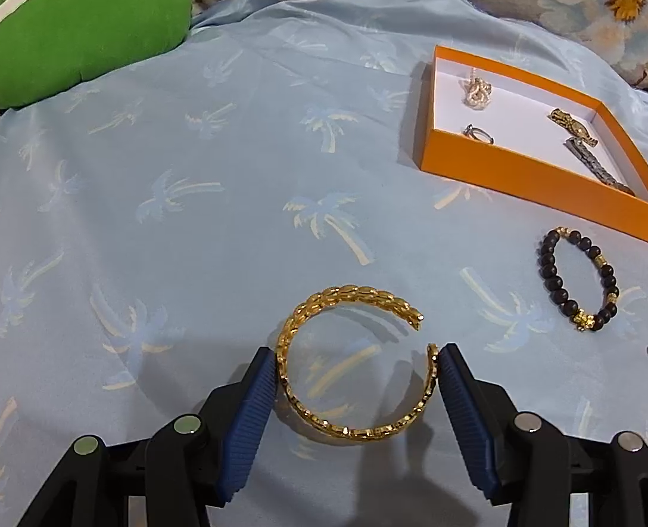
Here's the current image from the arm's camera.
- the spot at x=585, y=363 camera distance (centimeters): 14
- d(the spot at x=628, y=80, the spot at x=625, y=149) (centimeters): 31
- the spot at x=625, y=149 distance from viewpoint (centimeters): 25
- spatial distance the spot at x=509, y=498 to the spot at x=598, y=205 (centimeters): 21
